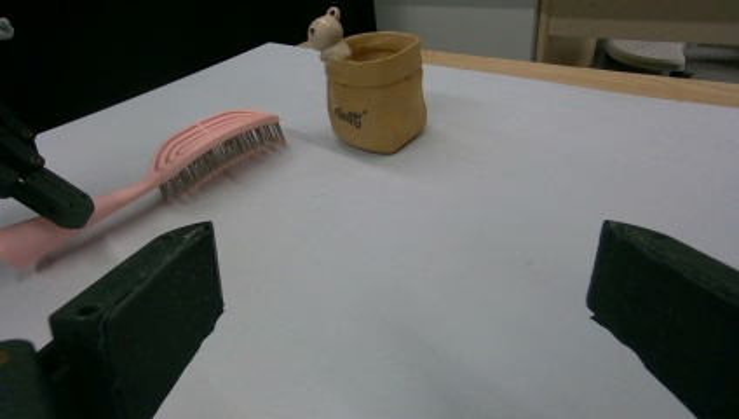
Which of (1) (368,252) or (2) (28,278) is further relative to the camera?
(2) (28,278)

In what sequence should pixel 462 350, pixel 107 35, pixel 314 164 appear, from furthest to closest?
pixel 107 35
pixel 314 164
pixel 462 350

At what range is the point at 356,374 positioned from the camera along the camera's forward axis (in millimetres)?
169

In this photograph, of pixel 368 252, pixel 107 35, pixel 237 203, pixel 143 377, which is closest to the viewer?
pixel 143 377

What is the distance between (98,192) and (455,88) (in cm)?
35.8

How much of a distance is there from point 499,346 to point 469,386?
24 mm

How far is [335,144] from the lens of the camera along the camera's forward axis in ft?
1.112

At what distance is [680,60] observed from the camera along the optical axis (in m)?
1.489

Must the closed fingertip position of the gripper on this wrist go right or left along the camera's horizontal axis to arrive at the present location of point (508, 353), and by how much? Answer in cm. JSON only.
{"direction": "right", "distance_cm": 5.2}

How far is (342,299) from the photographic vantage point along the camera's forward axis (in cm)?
20.3

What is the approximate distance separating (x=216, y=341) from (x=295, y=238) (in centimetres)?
7.9

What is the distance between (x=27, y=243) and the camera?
0.826ft

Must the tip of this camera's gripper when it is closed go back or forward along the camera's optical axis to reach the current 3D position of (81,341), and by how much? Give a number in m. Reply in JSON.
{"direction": "back", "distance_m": 0.054}

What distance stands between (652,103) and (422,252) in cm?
24.4

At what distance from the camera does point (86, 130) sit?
0.481 m

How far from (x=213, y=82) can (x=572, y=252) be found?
52.2 cm

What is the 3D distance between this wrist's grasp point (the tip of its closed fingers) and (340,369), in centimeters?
9.2

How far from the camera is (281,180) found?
307 millimetres

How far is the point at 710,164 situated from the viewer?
9.31 inches

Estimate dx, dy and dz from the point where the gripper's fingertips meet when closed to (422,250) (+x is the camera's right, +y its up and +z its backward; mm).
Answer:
(23, -17, -108)

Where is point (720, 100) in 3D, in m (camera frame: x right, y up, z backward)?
(0.304, 0.094, -0.326)

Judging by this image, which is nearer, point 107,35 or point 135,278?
point 135,278

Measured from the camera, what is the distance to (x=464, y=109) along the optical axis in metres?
0.352

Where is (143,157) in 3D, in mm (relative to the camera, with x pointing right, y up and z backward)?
(-230, 52, -385)

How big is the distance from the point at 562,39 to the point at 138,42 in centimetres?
148.4

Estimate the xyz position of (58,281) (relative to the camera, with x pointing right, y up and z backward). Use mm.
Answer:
(-208, -49, -253)

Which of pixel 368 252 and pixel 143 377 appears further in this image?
pixel 368 252
